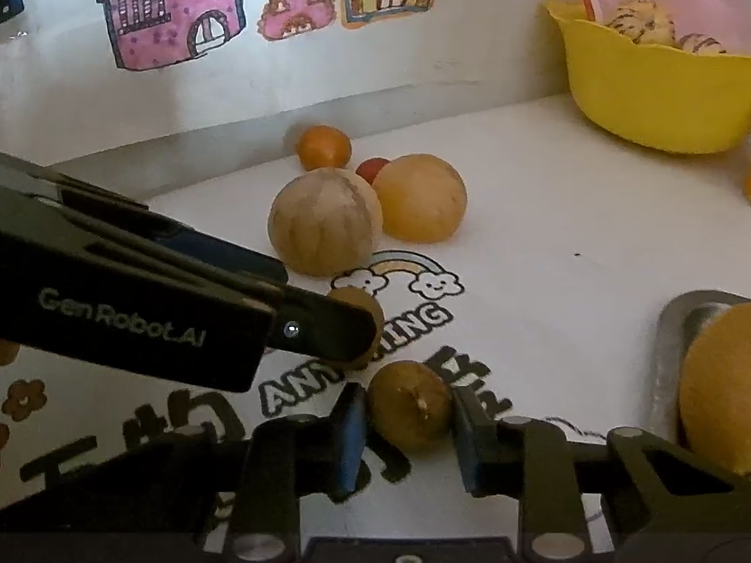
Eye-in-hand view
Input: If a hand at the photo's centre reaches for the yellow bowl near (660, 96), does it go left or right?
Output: right
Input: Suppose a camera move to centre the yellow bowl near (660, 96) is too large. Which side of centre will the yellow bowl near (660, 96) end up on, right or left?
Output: left
